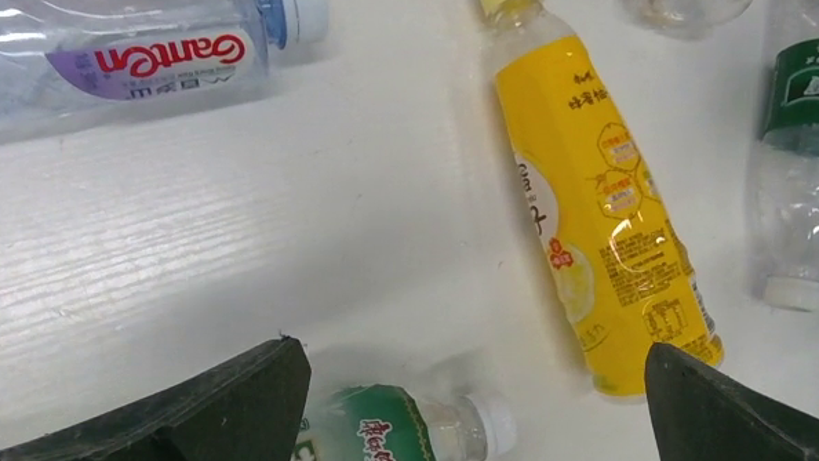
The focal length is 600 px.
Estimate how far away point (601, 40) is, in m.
0.345
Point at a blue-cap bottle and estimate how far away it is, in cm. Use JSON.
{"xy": [79, 57], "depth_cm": 19.4}
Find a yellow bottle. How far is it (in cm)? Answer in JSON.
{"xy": [594, 207], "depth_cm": 27.1}
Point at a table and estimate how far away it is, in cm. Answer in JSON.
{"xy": [246, 221], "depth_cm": 26.1}
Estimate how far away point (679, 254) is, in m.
0.280
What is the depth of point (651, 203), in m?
0.277
